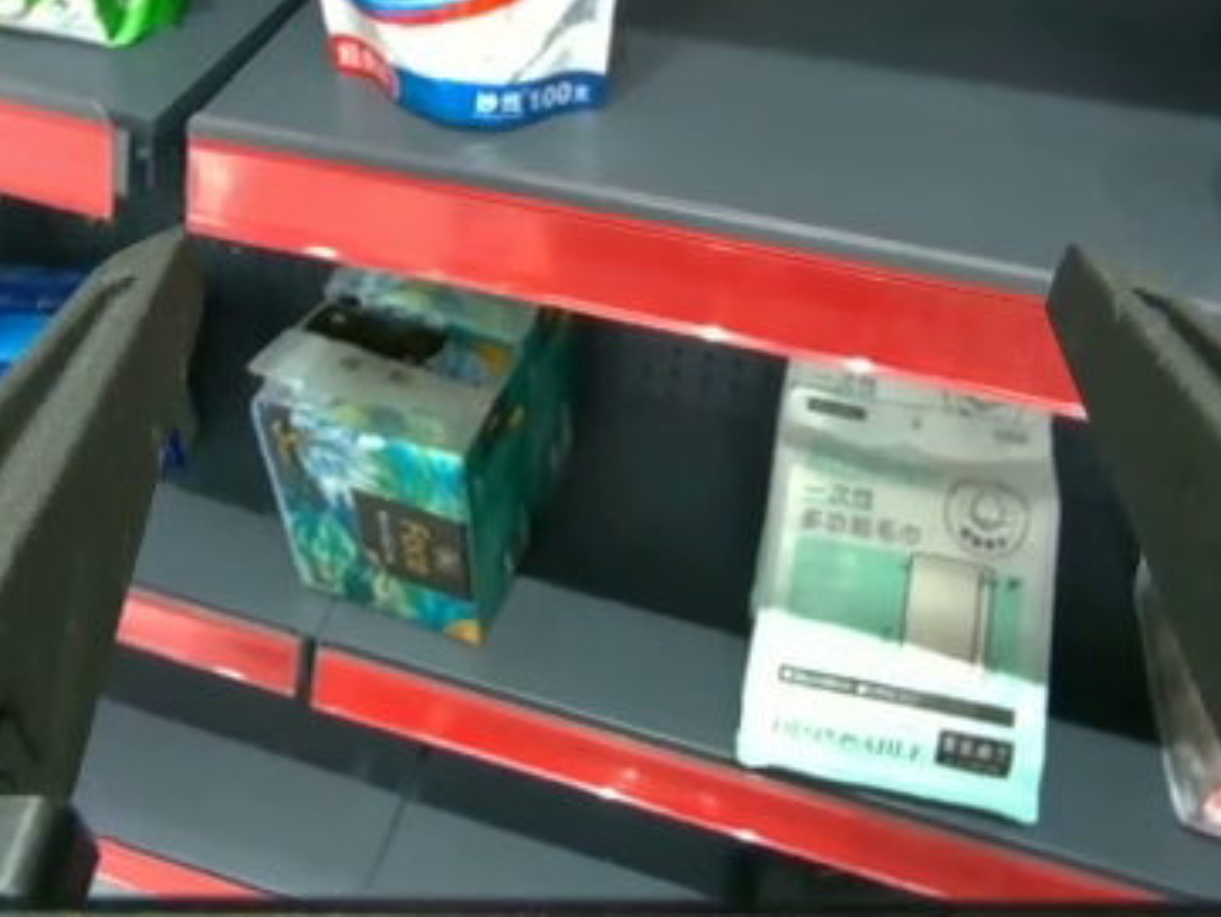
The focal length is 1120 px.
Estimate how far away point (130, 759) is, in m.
0.915
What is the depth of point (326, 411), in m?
0.589
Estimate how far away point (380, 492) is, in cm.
61.0
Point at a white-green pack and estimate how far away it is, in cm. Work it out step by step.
Pixel: (894, 702)
Edges: (760, 572), (1049, 610)
Apparent span = √((1049 - 760)² + (610 - 572)²) = 291 px
Actual span ≈ 16.5 cm
Distance = focal length · actual span / apparent span = 1120 · 16.5 / 291 = 63.5 cm
